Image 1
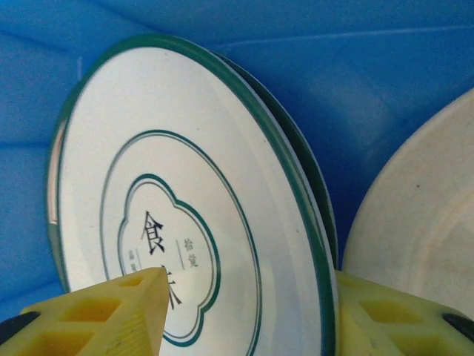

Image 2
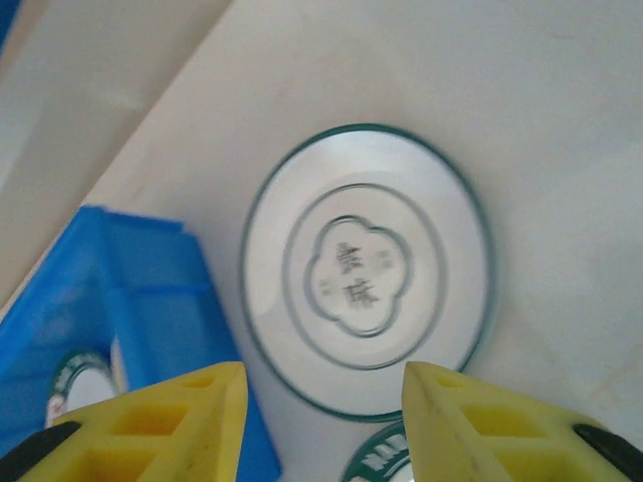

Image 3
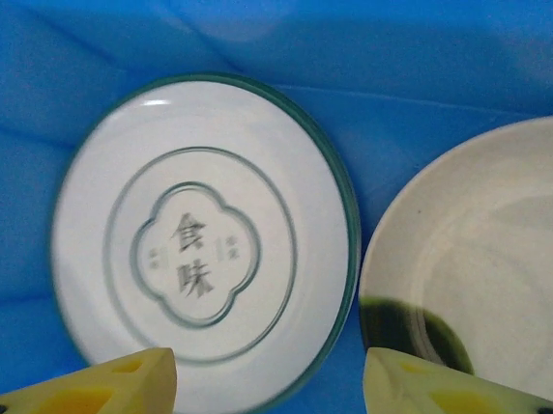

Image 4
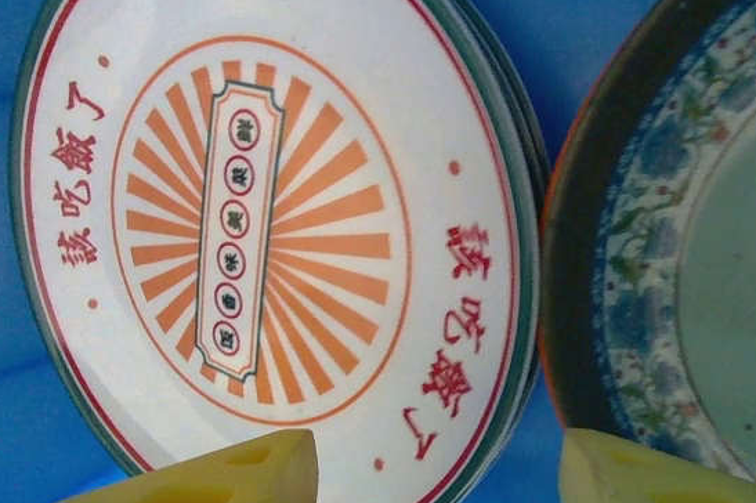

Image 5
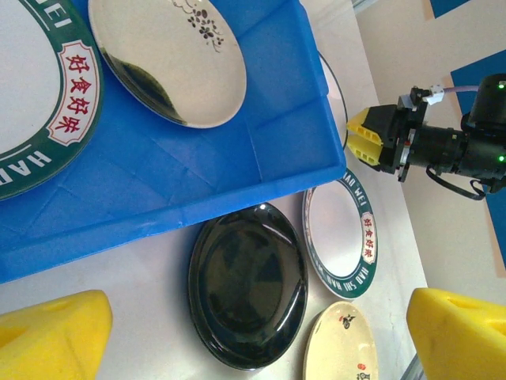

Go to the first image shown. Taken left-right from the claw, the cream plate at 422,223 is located 6 cm to the right.
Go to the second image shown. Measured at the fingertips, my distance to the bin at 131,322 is 19 cm.
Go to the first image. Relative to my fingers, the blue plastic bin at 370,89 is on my right.
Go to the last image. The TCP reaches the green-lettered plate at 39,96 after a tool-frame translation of 13 cm to the left, 4 cm up and 12 cm forward.
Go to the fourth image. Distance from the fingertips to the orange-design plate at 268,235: 8 cm.
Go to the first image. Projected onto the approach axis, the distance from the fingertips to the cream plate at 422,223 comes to 1 cm.
